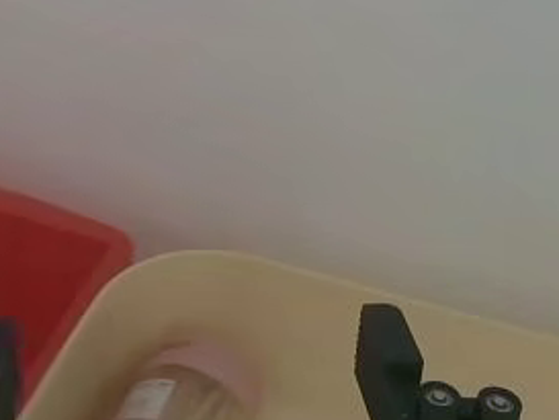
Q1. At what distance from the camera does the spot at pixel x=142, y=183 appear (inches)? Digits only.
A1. 13.7

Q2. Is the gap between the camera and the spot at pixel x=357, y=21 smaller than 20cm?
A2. No

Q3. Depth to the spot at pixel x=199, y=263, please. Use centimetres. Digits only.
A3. 29.1

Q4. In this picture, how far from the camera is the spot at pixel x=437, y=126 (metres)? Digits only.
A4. 0.300

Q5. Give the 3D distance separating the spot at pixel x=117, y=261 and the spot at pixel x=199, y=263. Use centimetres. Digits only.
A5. 3.6

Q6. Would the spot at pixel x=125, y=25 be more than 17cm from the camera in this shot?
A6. Yes

